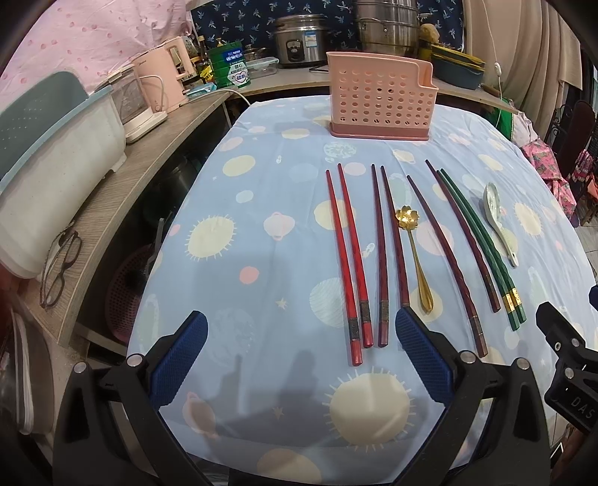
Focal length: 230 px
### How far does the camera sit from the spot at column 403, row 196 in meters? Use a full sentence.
The camera sees the spot at column 403, row 196 at a depth of 0.260 m.

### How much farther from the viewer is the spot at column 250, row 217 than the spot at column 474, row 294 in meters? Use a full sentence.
Seen from the camera, the spot at column 250, row 217 lies further off than the spot at column 474, row 294 by about 0.093 m.

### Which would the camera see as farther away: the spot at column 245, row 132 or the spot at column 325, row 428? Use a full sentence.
Comparing how far the spot at column 245, row 132 and the spot at column 325, row 428 are from the camera, the farther is the spot at column 245, row 132.

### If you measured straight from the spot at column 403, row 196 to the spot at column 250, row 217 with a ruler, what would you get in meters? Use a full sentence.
Going straight from the spot at column 403, row 196 to the spot at column 250, row 217 covers 0.188 m.

